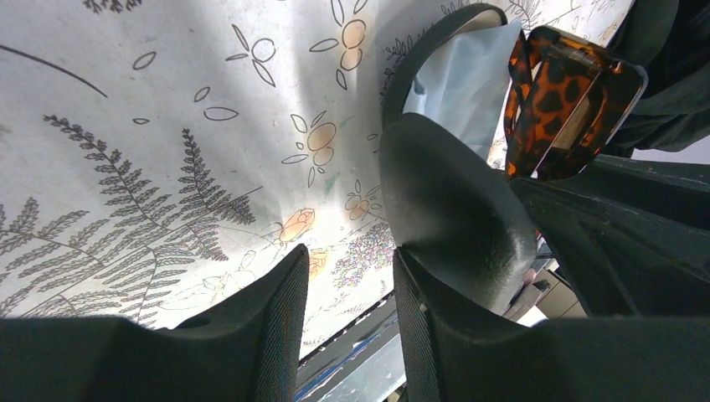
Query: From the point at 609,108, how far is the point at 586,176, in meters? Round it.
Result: 0.04
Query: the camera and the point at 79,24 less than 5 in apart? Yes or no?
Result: Yes.
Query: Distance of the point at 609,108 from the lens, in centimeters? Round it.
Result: 13
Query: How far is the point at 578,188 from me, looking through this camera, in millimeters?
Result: 157
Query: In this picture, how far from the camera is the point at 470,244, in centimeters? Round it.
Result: 11
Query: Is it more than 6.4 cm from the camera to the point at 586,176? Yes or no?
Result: Yes.
